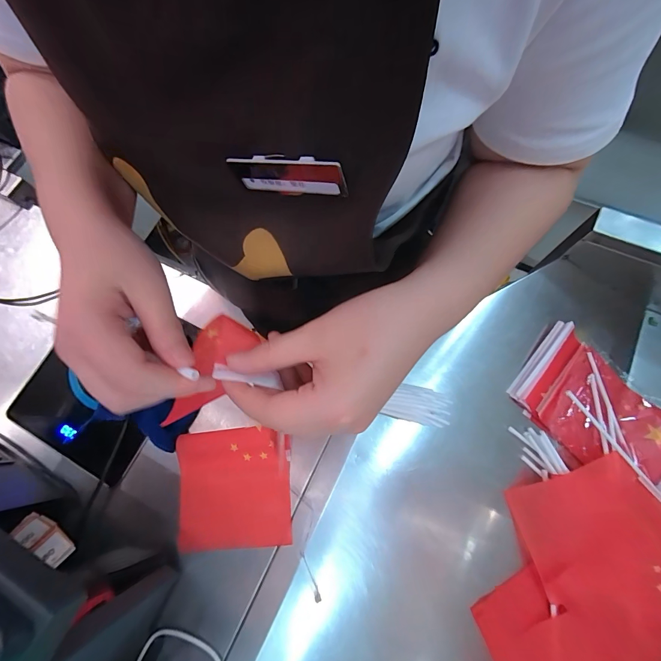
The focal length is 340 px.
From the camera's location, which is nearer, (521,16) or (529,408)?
(521,16)

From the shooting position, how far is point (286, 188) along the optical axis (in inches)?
7.86

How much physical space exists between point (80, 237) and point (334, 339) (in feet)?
0.53

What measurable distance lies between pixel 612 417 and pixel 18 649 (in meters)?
0.64

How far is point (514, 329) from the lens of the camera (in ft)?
1.64

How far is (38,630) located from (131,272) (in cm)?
21.3

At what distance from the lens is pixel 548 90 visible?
0.18 metres

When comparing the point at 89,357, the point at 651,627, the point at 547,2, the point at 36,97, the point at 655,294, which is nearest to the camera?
the point at 547,2

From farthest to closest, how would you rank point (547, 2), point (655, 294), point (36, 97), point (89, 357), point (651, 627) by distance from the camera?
point (655, 294)
point (651, 627)
point (36, 97)
point (89, 357)
point (547, 2)

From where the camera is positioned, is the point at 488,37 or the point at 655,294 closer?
the point at 488,37

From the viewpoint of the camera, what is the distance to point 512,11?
13.6 centimetres

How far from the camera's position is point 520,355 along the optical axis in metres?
0.49

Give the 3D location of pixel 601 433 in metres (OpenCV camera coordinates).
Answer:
(0.373, 0.142, 0.463)

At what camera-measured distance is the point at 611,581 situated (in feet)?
1.31

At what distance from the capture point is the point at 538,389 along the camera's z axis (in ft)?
1.56

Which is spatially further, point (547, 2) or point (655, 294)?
point (655, 294)

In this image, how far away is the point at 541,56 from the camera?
15.9cm

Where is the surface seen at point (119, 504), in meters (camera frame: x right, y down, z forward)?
(-0.279, 0.230, 0.445)

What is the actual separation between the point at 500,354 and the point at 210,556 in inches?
19.03

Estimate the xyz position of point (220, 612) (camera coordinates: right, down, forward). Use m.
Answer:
(-0.129, 0.329, 0.394)

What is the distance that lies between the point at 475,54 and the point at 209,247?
218 millimetres

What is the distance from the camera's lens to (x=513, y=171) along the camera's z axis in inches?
9.89

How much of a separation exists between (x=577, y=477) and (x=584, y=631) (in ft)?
0.57
